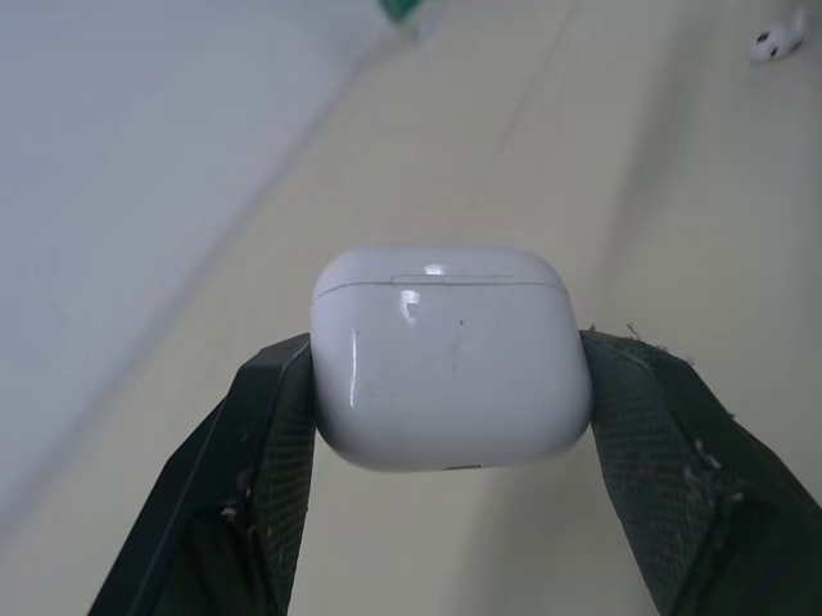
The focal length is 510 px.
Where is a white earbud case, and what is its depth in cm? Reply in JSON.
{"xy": [446, 352], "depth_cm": 8.7}
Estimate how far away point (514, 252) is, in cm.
10.1
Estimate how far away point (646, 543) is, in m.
0.073
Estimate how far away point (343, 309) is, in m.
0.090
